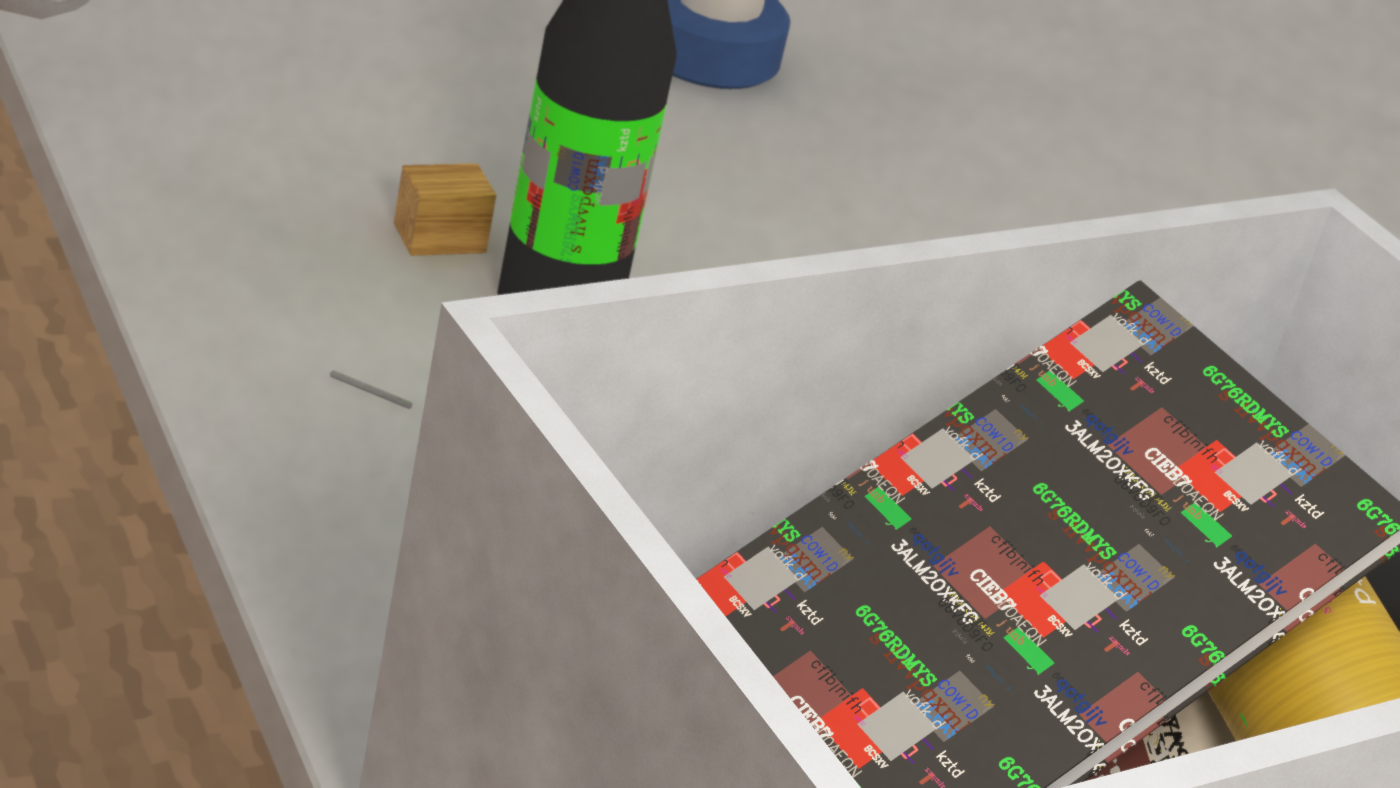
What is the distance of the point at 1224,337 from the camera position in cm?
102.1

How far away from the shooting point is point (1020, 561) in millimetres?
800

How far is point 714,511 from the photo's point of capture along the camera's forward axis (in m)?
0.933

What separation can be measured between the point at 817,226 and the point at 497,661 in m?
0.581

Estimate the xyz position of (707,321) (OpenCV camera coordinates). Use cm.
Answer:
(0.2, -2.4, 87.6)

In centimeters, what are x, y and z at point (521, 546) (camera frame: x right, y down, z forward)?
(-5.4, 4.6, 80.3)

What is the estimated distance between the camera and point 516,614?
2.666ft

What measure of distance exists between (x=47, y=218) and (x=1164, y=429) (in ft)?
5.672

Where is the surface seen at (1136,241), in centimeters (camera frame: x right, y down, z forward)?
(15.8, -5.5, 96.2)

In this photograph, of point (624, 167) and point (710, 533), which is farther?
point (624, 167)

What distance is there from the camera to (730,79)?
1.471 m

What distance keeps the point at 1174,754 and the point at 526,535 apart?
0.726ft

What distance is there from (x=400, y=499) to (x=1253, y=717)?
1.363 ft

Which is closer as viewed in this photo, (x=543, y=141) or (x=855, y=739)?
(x=855, y=739)

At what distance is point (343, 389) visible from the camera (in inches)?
45.91

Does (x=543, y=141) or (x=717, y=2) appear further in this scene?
(x=717, y=2)

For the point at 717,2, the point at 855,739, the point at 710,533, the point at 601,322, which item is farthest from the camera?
the point at 717,2

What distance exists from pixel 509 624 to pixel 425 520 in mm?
61

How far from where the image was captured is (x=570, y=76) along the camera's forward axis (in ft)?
3.830

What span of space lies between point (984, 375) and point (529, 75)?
54.7 centimetres

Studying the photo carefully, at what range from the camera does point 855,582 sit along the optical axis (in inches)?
31.67

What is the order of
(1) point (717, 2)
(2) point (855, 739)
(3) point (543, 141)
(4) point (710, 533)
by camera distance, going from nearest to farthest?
1. (2) point (855, 739)
2. (4) point (710, 533)
3. (3) point (543, 141)
4. (1) point (717, 2)

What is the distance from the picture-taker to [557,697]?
79.6cm
